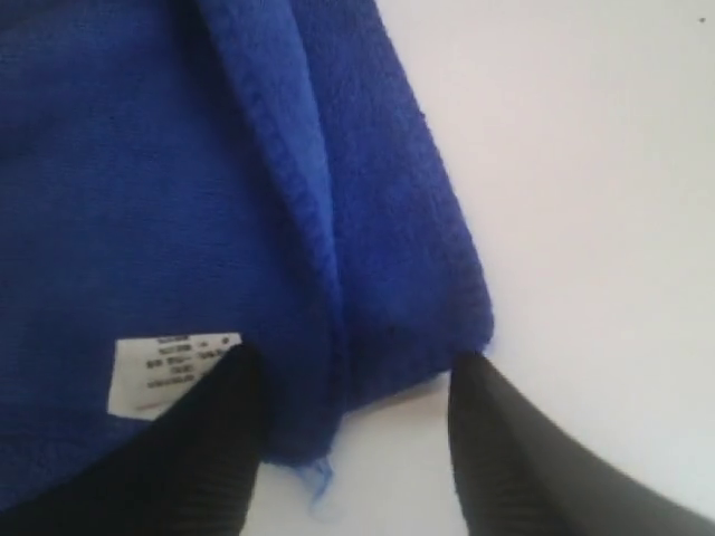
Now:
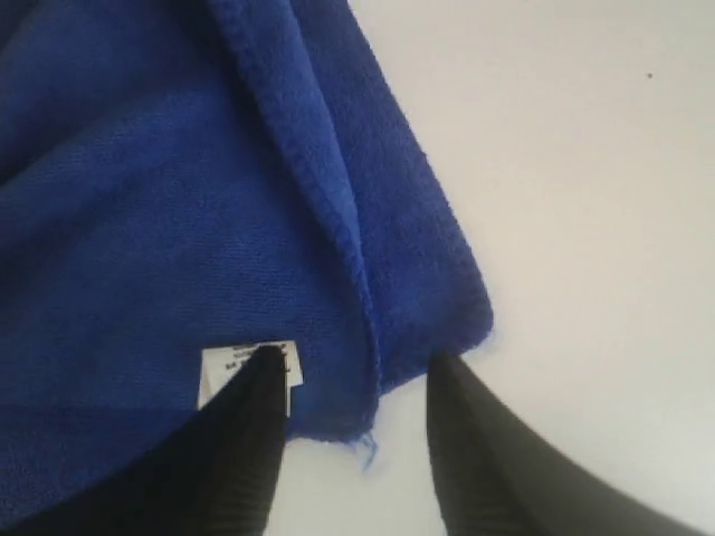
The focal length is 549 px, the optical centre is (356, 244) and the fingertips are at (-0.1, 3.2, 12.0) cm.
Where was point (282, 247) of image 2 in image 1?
[228, 214]
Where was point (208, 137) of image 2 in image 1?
[145, 65]
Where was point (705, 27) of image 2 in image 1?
out of view
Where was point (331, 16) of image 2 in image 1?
out of view
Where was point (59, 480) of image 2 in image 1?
out of view
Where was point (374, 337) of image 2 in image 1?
[342, 339]
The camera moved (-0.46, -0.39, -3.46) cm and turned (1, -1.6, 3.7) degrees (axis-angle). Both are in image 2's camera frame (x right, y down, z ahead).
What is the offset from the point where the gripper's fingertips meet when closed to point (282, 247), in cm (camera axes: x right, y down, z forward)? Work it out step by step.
In image 1: (228, 214)
Lens distortion: small
Corrected for the turn = (228, 214) rotated by (-1, 1.6, -3.7) degrees = (243, 232)
Parallax in x = 243 - 282 = -39 px
Pixels from centre = 243 - 356 = -113 px
Depth = (focal length · move right - pixels from centre · move ahead) / parallax = (549 · (-0.46) - (-113) · (-3.46)) / (-39) = (-252.54 - 390.98) / (-39) = -643.52 / (-39) = 16.5 cm
Right of the camera = (x - centre x) · depth / focal length = (282 - 356) · 16.5 / 549 = -2.2 cm
Down from the camera = (y - centre y) · depth / focal length = (247 - 244) · 16.5 / 549 = 0.1 cm
From the fingertips = (right, down, depth) - fingertips = (-2.2, 0.1, 16.5) - (-0.1, 3.2, 12.0) = (-2.1, -3.1, 4.5) cm
Is that point where the fingertips would close? no
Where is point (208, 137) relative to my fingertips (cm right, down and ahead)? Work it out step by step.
In image 1: (145, 65)
Lens distortion: small
Corrected for the turn = (145, 65) rotated by (-1, 1.6, -3.7) degrees = (153, 91)
Parallax in x = 153 - 208 = -55 px
Pixels from centre = 153 - 356 = -203 px
Depth = (focal length · move right - pixels from centre · move ahead) / parallax = (549 · (-0.46) - (-203) · (-3.46)) / (-55) = (-252.54 - 702.38) / (-55) = -954.92 / (-55) = 17.4 cm
Right of the camera = (x - centre x) · depth / focal length = (208 - 356) · 17.4 / 549 = -4.7 cm
Down from the camera = (y - centre y) · depth / focal length = (137 - 244) · 17.4 / 549 = -3.4 cm
From the fingertips = (right, down, depth) - fingertips = (-4.7, -3.4, 17.4) - (-0.1, 3.2, 12.0) = (-4.6, -6.6, 5.4) cm
Is that point where the fingertips would close? no
